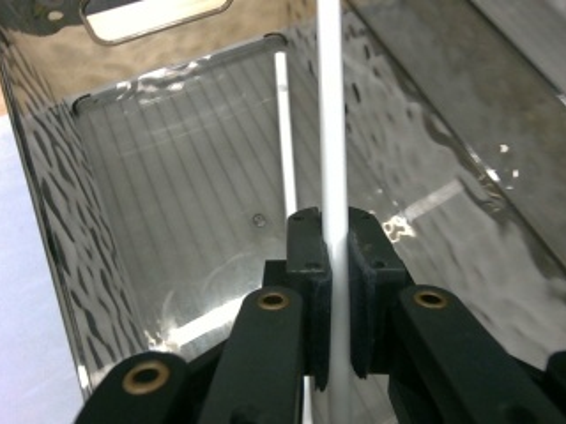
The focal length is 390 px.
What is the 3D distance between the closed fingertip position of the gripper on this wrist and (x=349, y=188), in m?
0.109

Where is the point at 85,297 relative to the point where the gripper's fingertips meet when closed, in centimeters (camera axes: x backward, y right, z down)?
(-2.4, -8.3, 2.3)

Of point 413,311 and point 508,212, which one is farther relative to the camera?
point 508,212

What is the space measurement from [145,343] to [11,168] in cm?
13.5

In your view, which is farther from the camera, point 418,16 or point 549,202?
point 418,16

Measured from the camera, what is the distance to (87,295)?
13.9cm

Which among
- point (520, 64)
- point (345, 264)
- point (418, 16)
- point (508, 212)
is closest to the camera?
point (345, 264)

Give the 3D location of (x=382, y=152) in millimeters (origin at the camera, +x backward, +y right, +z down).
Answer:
(-205, 54, -32)

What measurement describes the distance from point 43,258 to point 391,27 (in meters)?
0.243

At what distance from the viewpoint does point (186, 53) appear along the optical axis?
25.6 centimetres

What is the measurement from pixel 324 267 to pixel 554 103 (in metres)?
0.142

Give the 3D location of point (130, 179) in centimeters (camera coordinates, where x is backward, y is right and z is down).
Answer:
(-22.3, -8.7, -1.9)

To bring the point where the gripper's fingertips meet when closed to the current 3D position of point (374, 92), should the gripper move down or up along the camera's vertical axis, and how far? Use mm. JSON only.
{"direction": "up", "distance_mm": 67}

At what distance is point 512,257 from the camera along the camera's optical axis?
145 mm

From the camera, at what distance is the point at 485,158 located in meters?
0.208

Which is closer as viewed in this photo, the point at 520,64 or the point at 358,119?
the point at 520,64

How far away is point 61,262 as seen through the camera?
128 millimetres

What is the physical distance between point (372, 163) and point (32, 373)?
0.659ft

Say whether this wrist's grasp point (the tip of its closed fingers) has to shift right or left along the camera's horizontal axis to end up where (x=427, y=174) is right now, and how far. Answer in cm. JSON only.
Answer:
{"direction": "right", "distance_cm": 5.3}

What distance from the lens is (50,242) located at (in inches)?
5.02

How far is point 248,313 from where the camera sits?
0.069 meters

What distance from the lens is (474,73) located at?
191 millimetres

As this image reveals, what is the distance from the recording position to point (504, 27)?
277mm

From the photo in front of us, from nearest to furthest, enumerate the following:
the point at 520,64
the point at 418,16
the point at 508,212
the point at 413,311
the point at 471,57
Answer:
the point at 413,311 → the point at 508,212 → the point at 520,64 → the point at 471,57 → the point at 418,16

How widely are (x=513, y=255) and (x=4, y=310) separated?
23.4 cm

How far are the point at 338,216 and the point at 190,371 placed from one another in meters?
0.051

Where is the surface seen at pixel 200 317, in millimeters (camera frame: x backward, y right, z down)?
(-191, -40, 52)
